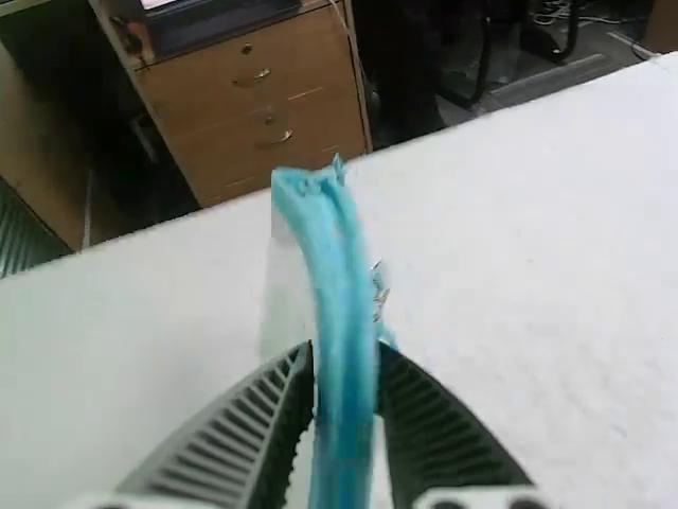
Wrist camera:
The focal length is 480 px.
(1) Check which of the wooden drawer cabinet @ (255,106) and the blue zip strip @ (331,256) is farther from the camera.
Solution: wooden drawer cabinet
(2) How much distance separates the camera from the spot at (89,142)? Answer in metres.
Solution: 1.490
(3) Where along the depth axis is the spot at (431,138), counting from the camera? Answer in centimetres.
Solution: 43.4
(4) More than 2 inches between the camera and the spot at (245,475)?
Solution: yes
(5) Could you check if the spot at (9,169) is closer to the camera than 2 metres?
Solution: yes
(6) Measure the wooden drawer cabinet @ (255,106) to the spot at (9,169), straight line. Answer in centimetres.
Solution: 57.3
